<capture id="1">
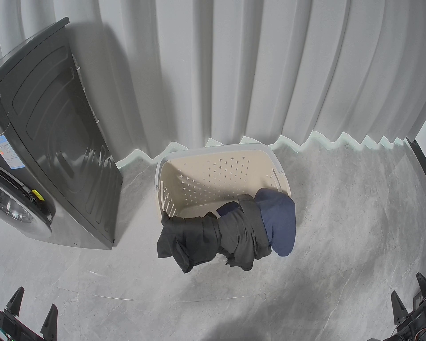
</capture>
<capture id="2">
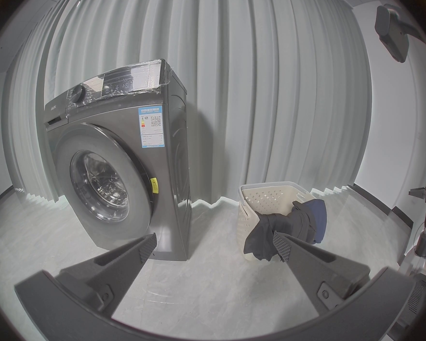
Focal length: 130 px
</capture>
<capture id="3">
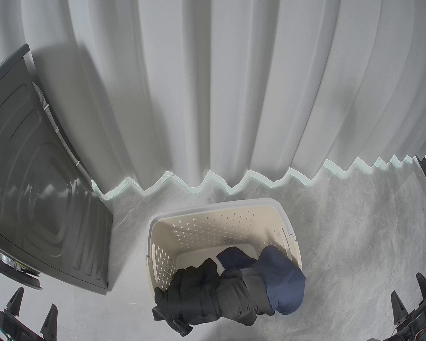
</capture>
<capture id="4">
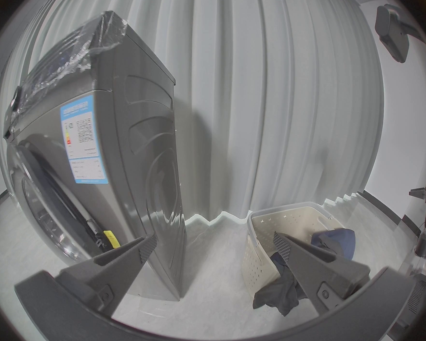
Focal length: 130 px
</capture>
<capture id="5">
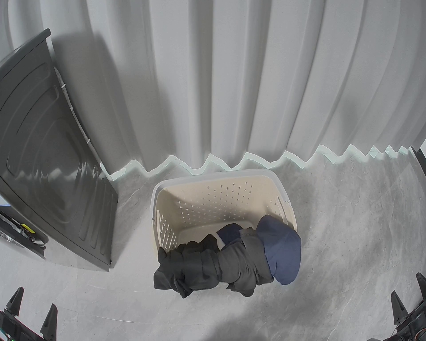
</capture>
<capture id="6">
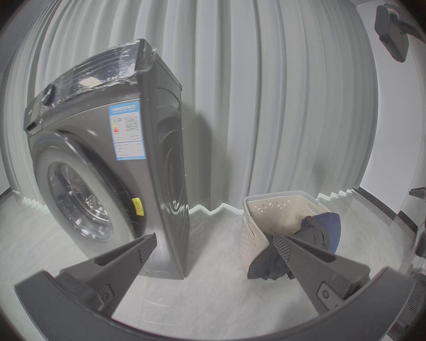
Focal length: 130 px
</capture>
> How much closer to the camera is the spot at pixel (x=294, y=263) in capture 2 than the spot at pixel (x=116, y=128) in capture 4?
2.9 in
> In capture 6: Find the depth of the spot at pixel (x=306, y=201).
approx. 22.0 in
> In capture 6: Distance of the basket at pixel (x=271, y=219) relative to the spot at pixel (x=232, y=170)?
approx. 16.4 in
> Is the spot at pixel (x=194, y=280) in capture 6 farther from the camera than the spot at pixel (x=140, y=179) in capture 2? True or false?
true
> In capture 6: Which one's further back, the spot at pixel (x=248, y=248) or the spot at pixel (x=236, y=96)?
the spot at pixel (x=236, y=96)
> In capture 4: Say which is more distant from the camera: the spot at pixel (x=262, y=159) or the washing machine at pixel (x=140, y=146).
the spot at pixel (x=262, y=159)
